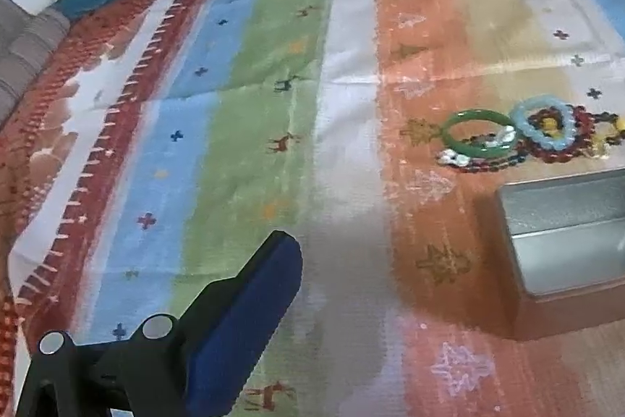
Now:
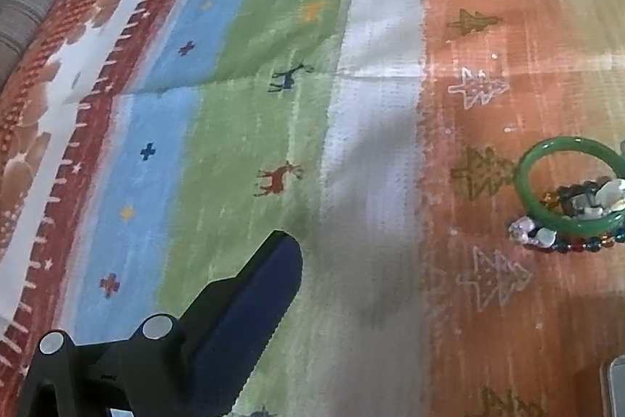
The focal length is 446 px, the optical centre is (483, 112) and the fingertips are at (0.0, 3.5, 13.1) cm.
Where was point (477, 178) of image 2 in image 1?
[417, 134]
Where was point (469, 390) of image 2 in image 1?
[418, 247]
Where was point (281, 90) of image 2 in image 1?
[282, 91]
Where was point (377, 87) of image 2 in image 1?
[348, 88]
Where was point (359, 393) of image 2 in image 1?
[344, 254]
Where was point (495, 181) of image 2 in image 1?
[428, 135]
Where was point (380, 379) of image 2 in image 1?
[358, 245]
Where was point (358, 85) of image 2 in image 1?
[335, 87]
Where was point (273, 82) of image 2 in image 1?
[276, 87]
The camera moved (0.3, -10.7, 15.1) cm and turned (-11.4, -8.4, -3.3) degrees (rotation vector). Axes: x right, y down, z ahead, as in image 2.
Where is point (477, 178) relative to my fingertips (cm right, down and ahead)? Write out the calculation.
In image 1: (417, 134)
Lens distortion: small
Without the rotation = (417, 134) rotated by (11.4, 8.4, 3.3) degrees = (484, 43)
Disparity in y = 43 - 178 = -135 px
Pixels from centre = 43 - 112 = -69 px
Depth = (focal length · move down - pixels from centre · move ahead) / disparity = (446 · (-10.7) - (-69) · 15.1) / (-135) = (-4772.2 - (-1041.9)) / (-135) = -3730.3 / (-135) = 27.6 cm
Right of the camera = (x - centre x) · depth / focal length = (477 - 483) · 27.6 / 446 = -0.4 cm
Down from the camera = (y - centre y) · depth / focal length = (178 - 112) · 27.6 / 446 = 4.1 cm
From the fingertips = (right, down, depth) - fingertips = (-0.4, 4.1, 27.6) - (0.0, 3.5, 13.1) = (-0.4, 0.6, 14.5) cm
Between the fingers? no
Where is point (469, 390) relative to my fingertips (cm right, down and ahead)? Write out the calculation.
In image 1: (418, 247)
Lens distortion: too large to triangulate
Depth by eye ≈ 19.5 cm
Right of the camera ≈ -0.7 cm
Down from the camera ≈ 14.2 cm
From the fingertips = (right, down, depth) - fingertips = (-0.7, 14.2, 19.5) - (0.0, 3.5, 13.1) = (-0.7, 10.7, 6.4) cm
Between the fingers? no
